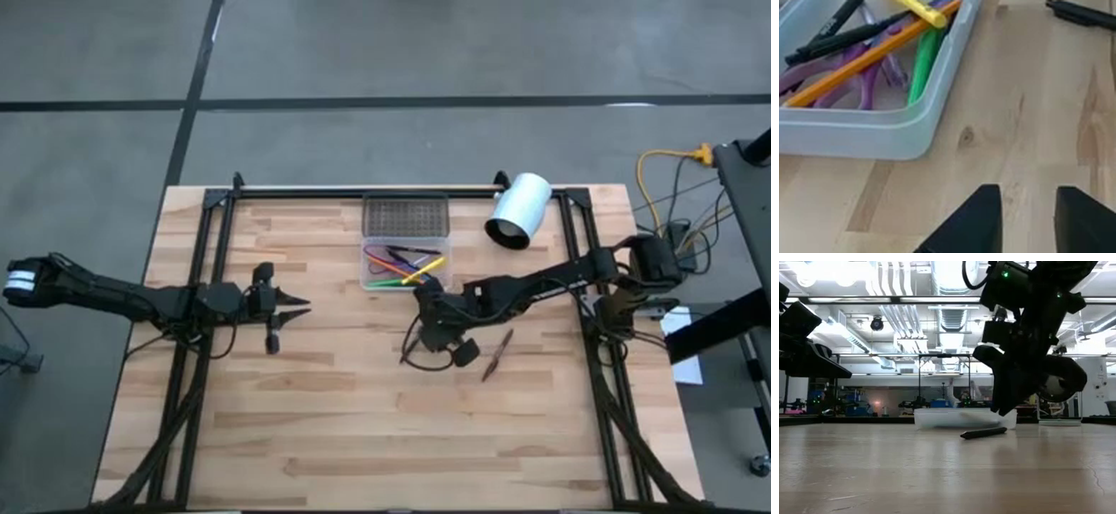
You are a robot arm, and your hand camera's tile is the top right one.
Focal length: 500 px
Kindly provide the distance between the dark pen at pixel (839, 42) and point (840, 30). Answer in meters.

0.068 meters

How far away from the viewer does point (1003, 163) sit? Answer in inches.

10.2 inches

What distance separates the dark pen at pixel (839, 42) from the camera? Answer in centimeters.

32.6 centimeters

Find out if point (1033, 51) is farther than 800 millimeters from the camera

no

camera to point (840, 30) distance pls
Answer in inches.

15.3 inches

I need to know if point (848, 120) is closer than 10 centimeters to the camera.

no

